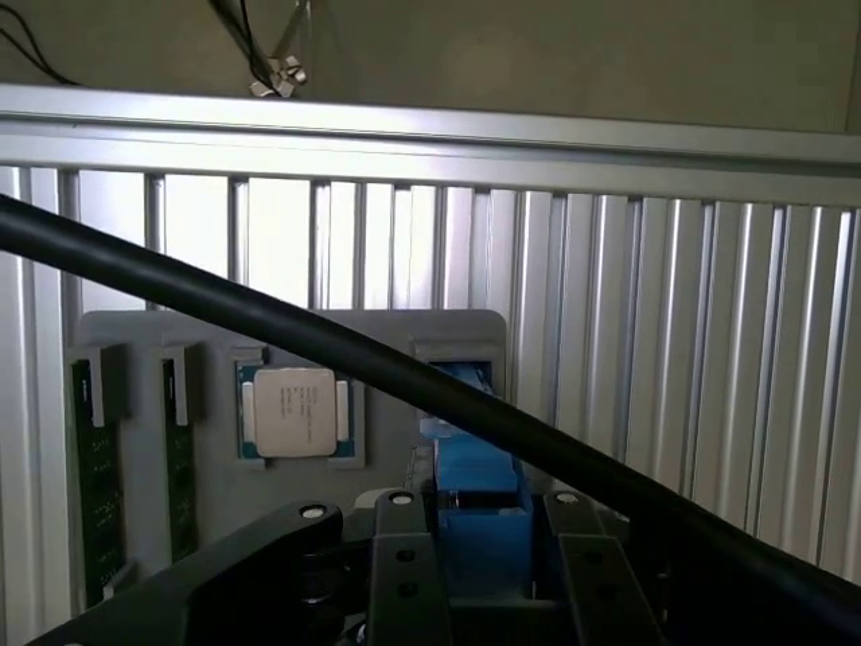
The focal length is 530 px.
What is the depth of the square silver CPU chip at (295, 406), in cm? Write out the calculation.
Actual size ~ 4.3 cm
Edges: (295, 368), (295, 458)
Size in pixels = 458 - 368 = 90 px
Depth = focal length * actual size / size in pixels = 530 * 4.3 / 90 = 25.3 cm
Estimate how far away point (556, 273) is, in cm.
27.4
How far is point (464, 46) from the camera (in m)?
1.074
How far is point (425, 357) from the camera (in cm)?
23.1
